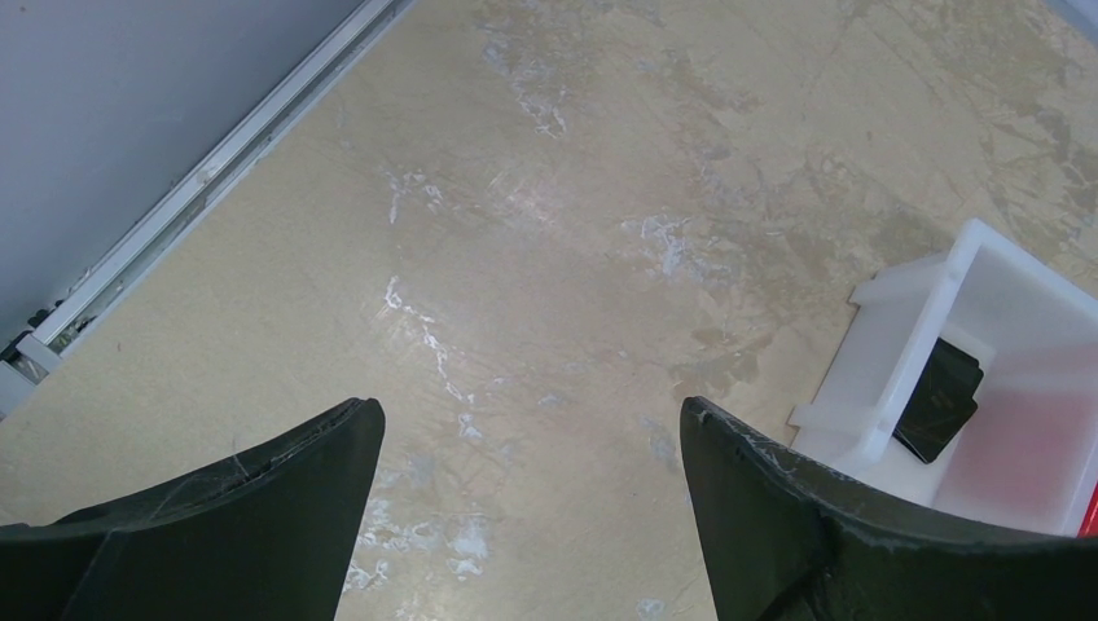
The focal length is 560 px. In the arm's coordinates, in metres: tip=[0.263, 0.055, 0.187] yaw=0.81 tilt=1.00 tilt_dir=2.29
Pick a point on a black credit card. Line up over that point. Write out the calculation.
Black credit card: at (939, 399)
Spot straight below the gripper: (499, 409)
Gap right in the picture ≈ 0.276 m
Gap up in the picture ≈ 0.006 m
Picture right, in the arm's axes = (cos(yaw), sin(yaw)) = (cos(0.81), sin(0.81)) = (0.689, 0.724)
Picture up, in the arm's axes = (-sin(yaw), cos(yaw)) = (-0.724, 0.689)
Move = gap right · picture right + gap up · picture up = 0.276 · (0.689, 0.724) + 0.006 · (-0.724, 0.689) = (0.186, 0.204) m
New position = tip + move = (0.263, 0.055) + (0.186, 0.204) = (0.449, 0.259) m
Length of the move = √(0.186² + 0.204²) = 0.276 m
Lined up before moving (within 0.02 m)? 0.276 ≥ 0.02, so no
